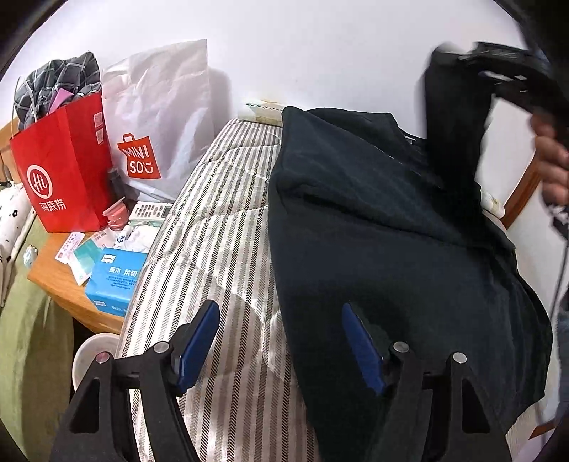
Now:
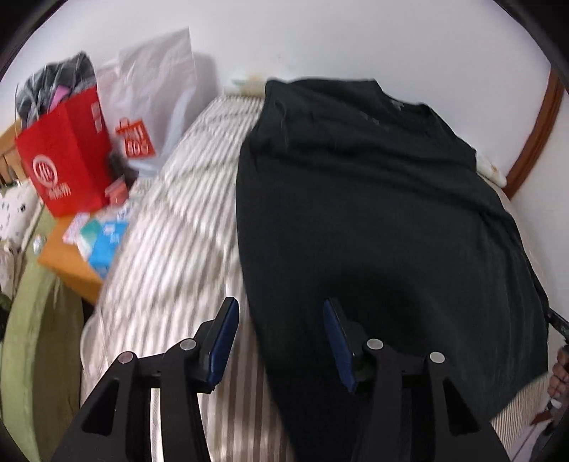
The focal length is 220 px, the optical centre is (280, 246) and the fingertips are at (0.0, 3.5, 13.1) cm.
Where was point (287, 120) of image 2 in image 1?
[310, 155]
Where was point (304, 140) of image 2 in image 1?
[327, 179]
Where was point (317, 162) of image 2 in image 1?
[339, 204]
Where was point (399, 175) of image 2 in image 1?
[412, 217]
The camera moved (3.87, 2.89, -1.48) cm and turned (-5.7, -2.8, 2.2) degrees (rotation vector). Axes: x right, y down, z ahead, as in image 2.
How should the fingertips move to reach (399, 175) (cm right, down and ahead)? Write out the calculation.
Match in image 1: (412, 217)
Lens distortion: too large to triangulate
Estimated depth ~ 25.0 cm
Right of the camera ~ 15.8 cm
Down from the camera ~ -9.3 cm
From the fingertips = (right, down, depth) - fingertips = (15.8, -9.3, 25.0) - (0.0, 3.5, 13.1) = (15.8, -12.8, 11.9) cm
Between the fingers? no
